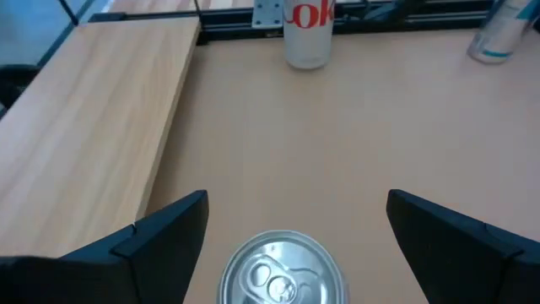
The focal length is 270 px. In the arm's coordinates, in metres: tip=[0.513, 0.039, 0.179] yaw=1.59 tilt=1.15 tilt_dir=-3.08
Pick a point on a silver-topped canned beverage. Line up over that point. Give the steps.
Silver-topped canned beverage: pixel (283, 274)
Where the gripper would land: (299, 251)
Offset right in the picture: about -0.009 m
Offset up in the picture: about -0.011 m
Picture right, in the arm's axes = (cos(yaw), sin(yaw)) = (cos(1.59), sin(1.59)) = (-0.019, 1.000)
Picture up, in the arm's axes = (-sin(yaw), cos(yaw)) = (-1.000, -0.019)
Move = offset right * picture right + offset up * picture up = -0.009 * (-0.019, 1.000) + (-0.011) * (-1.000, -0.019) = (0.011, -0.009) m
New position = tip + move = (0.513, 0.039) + (0.011, -0.009) = (0.524, 0.030) m
Distance to move = sqrt(0.011^2 + (-0.009)^2) = 0.014 m
Lined up before moving (within 0.02 m)? 0.014 < 0.02, so yes
